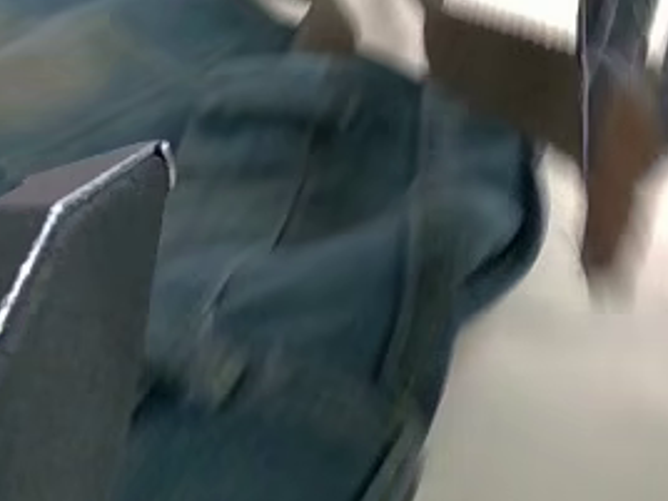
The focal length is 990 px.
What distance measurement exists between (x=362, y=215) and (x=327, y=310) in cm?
5.4

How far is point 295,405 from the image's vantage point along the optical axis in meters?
0.240

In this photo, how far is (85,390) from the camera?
0.080 metres

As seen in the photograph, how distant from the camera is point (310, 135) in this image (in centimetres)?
34.0

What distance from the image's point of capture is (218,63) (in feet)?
1.276

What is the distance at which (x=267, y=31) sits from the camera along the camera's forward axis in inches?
16.51

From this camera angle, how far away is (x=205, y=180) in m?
0.318

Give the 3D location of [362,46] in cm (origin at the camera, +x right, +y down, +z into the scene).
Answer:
(1.0, -8.1, 39.1)

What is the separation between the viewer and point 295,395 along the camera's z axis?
9.52 inches

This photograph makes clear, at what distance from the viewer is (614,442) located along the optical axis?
0.266m

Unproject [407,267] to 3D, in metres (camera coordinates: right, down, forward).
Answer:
(0.019, 0.004, 0.268)

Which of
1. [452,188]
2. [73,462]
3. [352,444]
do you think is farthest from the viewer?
[452,188]

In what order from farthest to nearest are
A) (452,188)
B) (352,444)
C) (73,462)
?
(452,188) → (352,444) → (73,462)

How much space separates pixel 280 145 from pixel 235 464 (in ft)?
0.442

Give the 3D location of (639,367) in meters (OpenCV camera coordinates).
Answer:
(0.088, 0.034, 0.290)

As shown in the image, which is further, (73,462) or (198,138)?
(198,138)

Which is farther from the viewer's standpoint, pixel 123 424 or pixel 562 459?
pixel 562 459

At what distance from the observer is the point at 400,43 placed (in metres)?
0.403

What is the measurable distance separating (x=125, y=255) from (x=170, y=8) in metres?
0.347

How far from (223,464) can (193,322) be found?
40mm

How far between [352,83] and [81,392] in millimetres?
294

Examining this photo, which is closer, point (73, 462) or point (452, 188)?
point (73, 462)

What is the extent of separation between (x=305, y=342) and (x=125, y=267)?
0.538 ft
